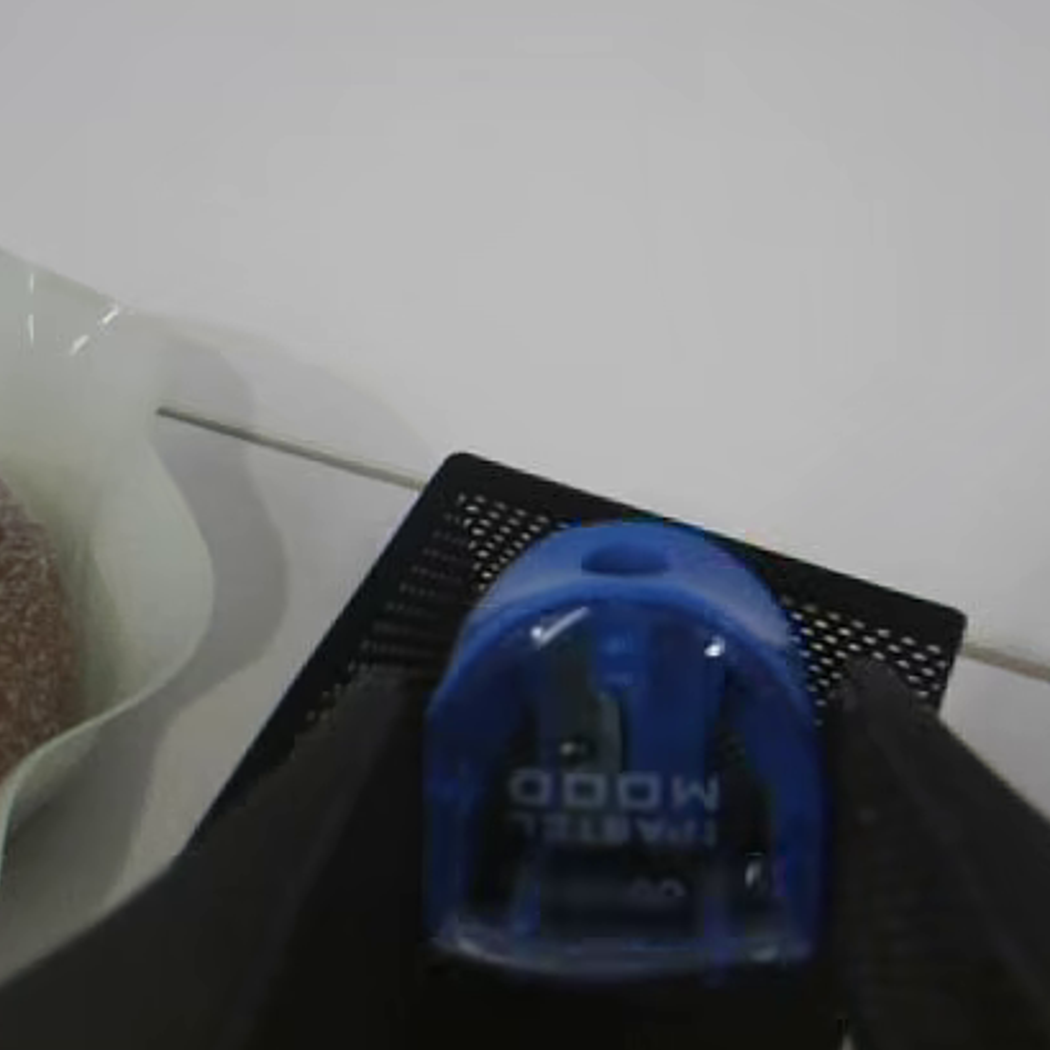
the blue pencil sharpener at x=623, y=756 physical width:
3 cm.
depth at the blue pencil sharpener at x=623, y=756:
11 cm.
